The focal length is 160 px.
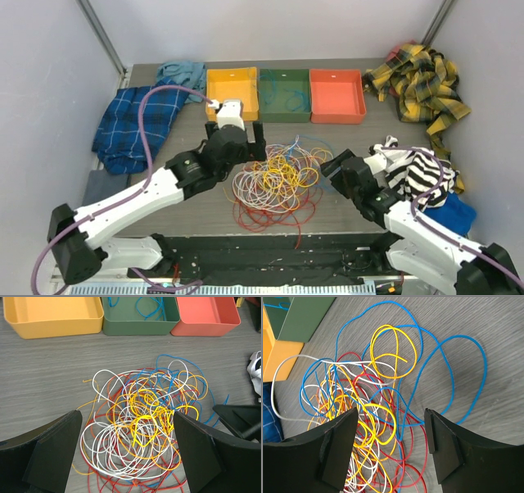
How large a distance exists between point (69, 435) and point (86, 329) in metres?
0.30

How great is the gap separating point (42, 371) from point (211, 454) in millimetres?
354

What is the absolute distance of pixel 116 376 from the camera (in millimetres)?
362

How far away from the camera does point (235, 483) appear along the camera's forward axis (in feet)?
0.22

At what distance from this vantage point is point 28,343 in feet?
1.13

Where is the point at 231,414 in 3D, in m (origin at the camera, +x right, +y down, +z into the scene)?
(0.187, 0.036, 0.295)

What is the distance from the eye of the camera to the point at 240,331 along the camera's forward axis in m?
0.50

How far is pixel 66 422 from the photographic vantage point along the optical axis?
114 millimetres

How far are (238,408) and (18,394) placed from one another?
42.6cm

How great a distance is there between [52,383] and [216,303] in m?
0.52

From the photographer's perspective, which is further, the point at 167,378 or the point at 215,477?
the point at 167,378

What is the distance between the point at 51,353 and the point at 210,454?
0.37m

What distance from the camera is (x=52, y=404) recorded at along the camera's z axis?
1.083 feet

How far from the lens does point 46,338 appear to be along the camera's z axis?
13.97 inches

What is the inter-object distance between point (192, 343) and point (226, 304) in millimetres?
155

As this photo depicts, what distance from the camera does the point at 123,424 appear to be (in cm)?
31.6

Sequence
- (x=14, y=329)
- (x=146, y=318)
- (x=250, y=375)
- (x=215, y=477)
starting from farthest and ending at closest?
1. (x=250, y=375)
2. (x=146, y=318)
3. (x=14, y=329)
4. (x=215, y=477)

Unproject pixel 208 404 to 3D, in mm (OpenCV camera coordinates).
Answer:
(204, 24, 419)

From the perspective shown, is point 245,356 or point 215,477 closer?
point 215,477

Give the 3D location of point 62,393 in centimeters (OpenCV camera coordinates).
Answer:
(-14.5, -0.3, 33.9)

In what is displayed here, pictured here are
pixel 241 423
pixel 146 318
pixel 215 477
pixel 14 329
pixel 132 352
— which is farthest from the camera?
pixel 146 318

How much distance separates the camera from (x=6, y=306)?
0.998 ft
